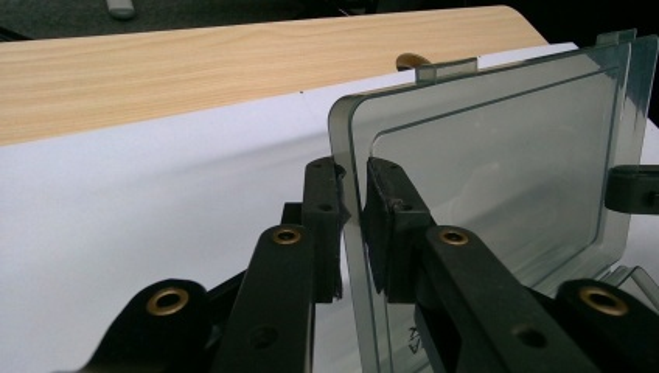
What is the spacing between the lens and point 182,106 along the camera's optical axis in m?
0.239

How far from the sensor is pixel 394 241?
7.9 centimetres

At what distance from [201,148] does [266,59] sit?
0.118 m

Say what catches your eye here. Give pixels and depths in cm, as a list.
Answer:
- lid (498, 170): 16.6 cm

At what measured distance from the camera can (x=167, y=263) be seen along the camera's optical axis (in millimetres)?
170

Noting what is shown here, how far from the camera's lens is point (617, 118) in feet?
0.644

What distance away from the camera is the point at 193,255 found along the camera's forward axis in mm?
176

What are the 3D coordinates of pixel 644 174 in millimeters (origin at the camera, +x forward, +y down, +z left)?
(195, -7, -183)

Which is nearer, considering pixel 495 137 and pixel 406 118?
pixel 406 118

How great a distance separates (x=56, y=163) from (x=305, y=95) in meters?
0.156

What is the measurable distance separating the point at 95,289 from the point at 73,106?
0.422 ft

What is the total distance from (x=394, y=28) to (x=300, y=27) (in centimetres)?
10.7

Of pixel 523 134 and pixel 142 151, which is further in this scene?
pixel 142 151

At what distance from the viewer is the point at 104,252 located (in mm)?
164

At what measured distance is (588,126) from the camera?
189 mm

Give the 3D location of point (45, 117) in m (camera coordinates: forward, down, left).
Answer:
(0.207, -0.043, 0.175)

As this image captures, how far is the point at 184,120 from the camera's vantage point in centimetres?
21.1
